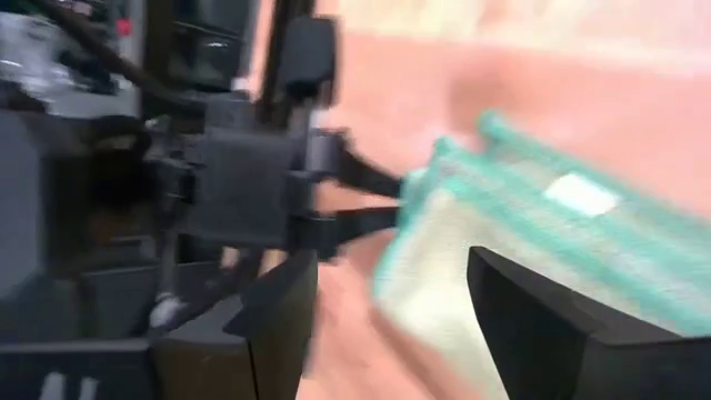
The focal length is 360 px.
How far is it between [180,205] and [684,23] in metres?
0.233

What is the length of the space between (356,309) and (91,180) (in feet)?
0.780

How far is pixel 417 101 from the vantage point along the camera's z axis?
10.36 inches

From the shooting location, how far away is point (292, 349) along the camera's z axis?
80 mm

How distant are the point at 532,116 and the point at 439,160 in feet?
0.211

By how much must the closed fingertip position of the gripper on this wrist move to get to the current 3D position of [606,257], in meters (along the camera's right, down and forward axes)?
(0.097, 0.006, 0.049)

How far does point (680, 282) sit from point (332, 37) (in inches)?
7.57

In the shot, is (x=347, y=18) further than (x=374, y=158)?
Yes

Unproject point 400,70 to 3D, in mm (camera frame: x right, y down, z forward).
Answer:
(29, -102, 279)

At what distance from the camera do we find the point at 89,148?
0.449ft

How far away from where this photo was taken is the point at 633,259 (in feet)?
0.492

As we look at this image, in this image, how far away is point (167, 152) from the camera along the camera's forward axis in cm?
18.0

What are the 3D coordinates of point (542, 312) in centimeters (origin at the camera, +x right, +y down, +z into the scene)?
(3.4, 2.1, 6.8)

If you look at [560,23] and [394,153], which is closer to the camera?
[560,23]

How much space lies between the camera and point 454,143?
233 millimetres

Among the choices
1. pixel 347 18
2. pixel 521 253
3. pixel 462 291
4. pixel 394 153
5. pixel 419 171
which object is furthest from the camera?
pixel 347 18

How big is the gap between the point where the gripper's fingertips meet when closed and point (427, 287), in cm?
14.2

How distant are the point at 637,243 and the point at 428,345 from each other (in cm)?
14.5

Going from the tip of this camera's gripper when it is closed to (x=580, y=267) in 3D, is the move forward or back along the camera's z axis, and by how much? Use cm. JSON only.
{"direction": "forward", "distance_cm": 5.9}

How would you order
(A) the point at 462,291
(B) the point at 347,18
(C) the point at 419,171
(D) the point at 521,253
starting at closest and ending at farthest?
(D) the point at 521,253
(A) the point at 462,291
(C) the point at 419,171
(B) the point at 347,18

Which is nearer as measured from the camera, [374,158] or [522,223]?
[522,223]

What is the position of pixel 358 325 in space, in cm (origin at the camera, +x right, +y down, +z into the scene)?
(-0.4, 11.1, 32.5)

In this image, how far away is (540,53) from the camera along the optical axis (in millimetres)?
185

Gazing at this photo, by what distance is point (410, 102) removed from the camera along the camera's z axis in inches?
10.59

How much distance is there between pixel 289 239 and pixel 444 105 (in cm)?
13.7

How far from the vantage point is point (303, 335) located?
8.8 centimetres

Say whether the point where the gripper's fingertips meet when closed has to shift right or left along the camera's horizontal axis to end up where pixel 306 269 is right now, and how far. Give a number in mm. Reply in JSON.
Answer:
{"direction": "left", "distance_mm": 25}
